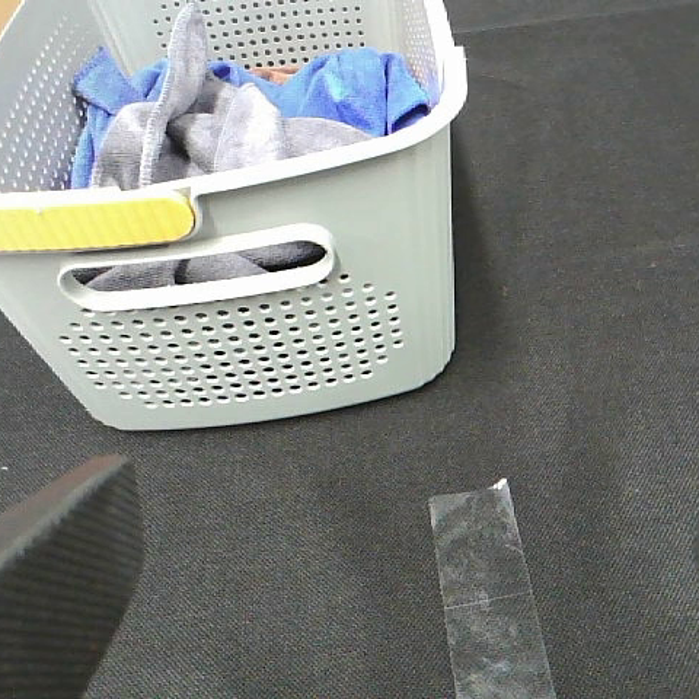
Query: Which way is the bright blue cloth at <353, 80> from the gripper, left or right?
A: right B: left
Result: B
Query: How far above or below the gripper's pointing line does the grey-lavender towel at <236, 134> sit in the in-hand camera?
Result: 2.0 centimetres up.
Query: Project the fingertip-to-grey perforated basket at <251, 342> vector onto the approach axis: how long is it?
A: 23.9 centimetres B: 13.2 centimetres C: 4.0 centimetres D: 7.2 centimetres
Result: A
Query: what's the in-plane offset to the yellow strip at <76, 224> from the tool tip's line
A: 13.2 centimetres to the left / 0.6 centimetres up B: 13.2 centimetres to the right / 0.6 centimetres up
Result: A
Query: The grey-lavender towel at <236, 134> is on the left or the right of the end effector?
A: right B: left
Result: B
